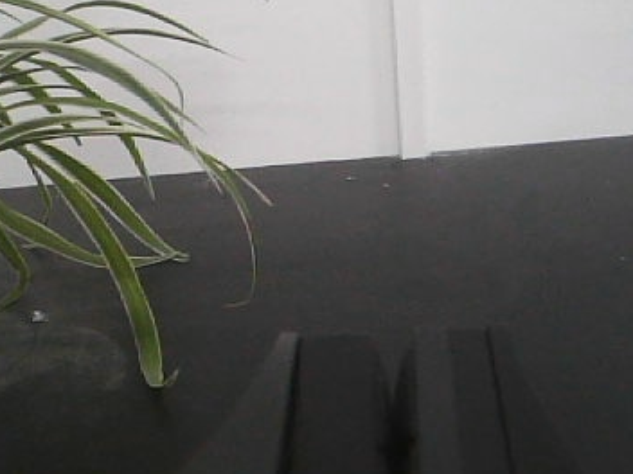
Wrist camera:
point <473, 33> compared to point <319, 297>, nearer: point <319, 297>
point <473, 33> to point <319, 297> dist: 36.0 centimeters
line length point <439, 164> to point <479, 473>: 74.8 centimeters
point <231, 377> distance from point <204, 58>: 40.2 centimeters
